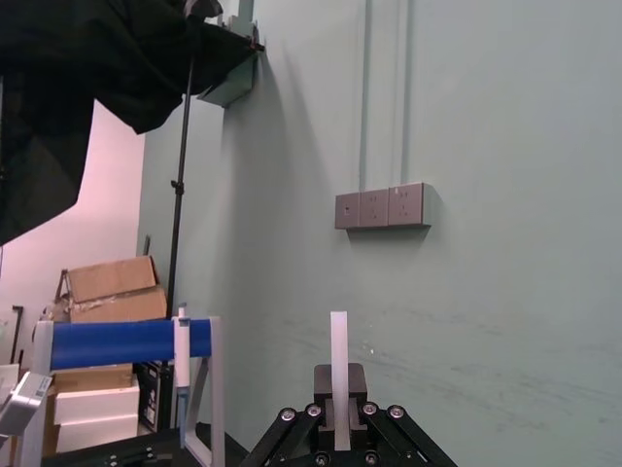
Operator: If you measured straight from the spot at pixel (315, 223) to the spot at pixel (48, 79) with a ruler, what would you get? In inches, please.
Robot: 36.0 inches
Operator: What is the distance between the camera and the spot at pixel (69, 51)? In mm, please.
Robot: 1039 millimetres
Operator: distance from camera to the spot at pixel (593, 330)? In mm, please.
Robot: 566 millimetres
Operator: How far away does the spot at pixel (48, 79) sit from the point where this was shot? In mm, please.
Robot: 1139 millimetres
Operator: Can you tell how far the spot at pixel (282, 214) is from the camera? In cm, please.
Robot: 121.2 centimetres
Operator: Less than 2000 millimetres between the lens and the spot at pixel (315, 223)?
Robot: yes
